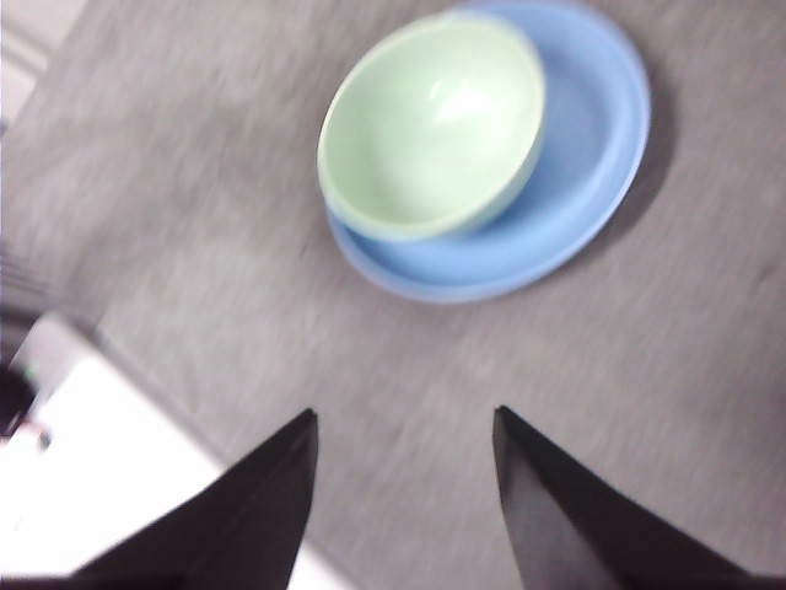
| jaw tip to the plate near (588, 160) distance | 25 centimetres |
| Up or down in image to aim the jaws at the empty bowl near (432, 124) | Up |
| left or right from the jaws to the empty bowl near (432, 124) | Right |
